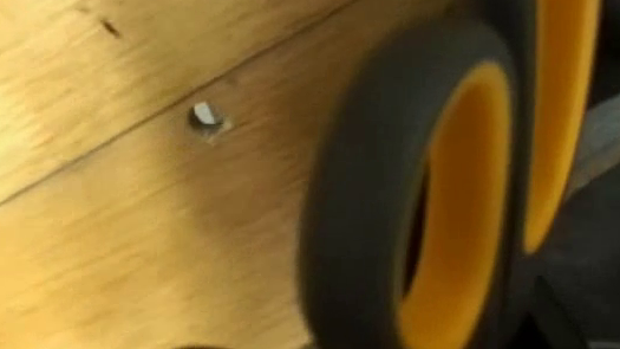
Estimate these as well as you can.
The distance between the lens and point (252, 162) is 9.3 inches.
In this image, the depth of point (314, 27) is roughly 8.9 inches.
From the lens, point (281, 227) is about 9.5 inches away.
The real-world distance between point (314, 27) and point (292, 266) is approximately 2.6 inches.
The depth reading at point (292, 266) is 9.7 inches.
